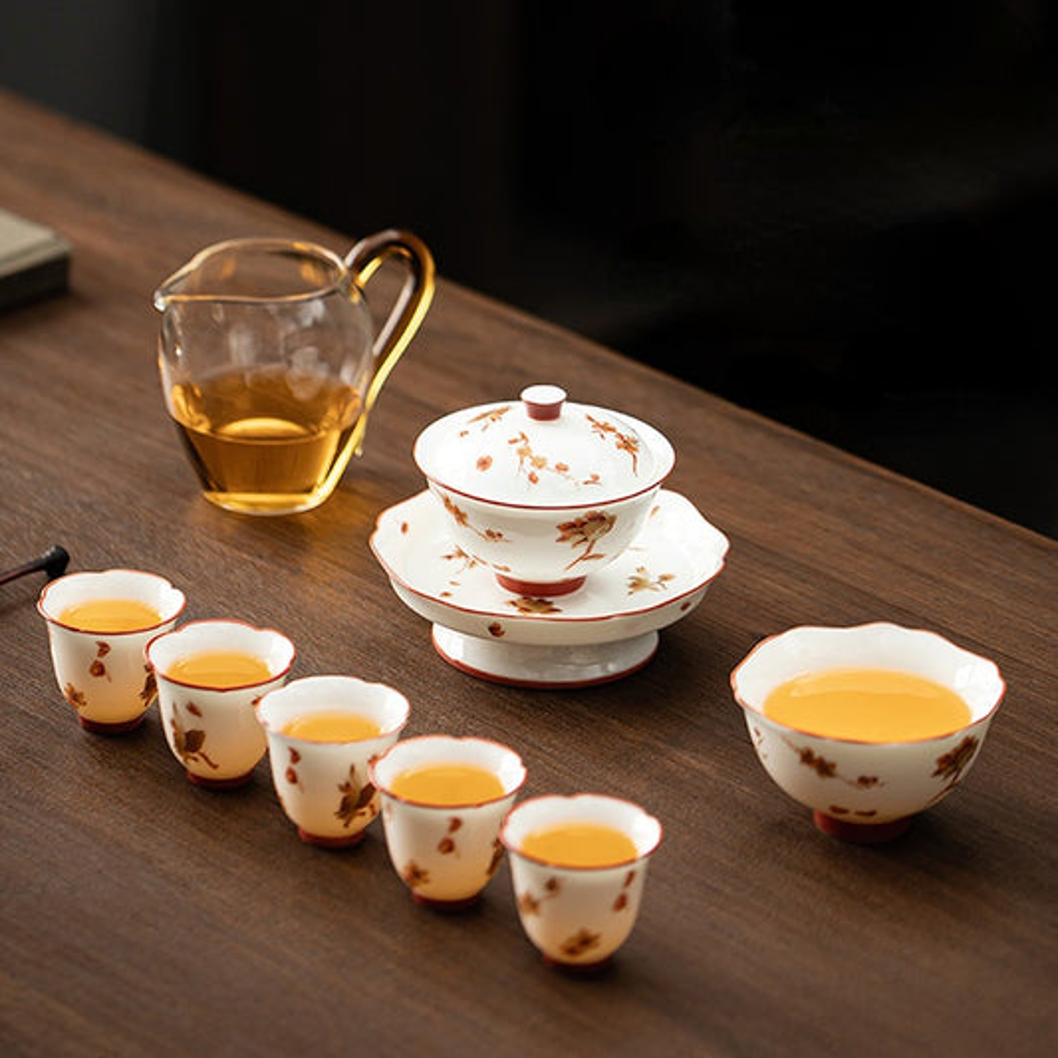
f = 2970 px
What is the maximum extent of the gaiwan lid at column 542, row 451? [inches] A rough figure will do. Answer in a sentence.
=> The actual length of the gaiwan lid at column 542, row 451 is close to 4 in.
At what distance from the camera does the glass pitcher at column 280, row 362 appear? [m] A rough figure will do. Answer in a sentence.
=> The glass pitcher at column 280, row 362 is at a depth of 1.24 m.
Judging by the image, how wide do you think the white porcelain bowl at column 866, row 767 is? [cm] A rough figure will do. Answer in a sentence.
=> From the image, the width of the white porcelain bowl at column 866, row 767 is estimated at 8 cm.
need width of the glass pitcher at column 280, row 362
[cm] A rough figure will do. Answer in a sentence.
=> The estimated width of the glass pitcher at column 280, row 362 is 13 cm.
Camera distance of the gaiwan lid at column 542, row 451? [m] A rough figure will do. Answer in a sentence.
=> Along the camera's viewing axis, the gaiwan lid at column 542, row 451 is 1.09 m out.
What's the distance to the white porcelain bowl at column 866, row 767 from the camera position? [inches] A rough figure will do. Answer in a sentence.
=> The white porcelain bowl at column 866, row 767 appears at a camera distance of 40 in.
